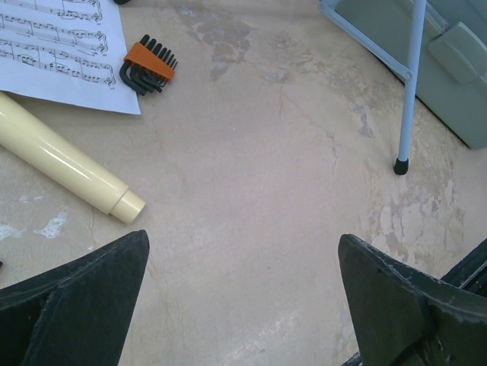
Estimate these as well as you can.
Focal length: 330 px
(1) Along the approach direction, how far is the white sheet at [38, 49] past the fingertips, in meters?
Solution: approx. 0.204 m
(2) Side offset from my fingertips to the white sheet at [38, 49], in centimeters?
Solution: left: 19.1 cm
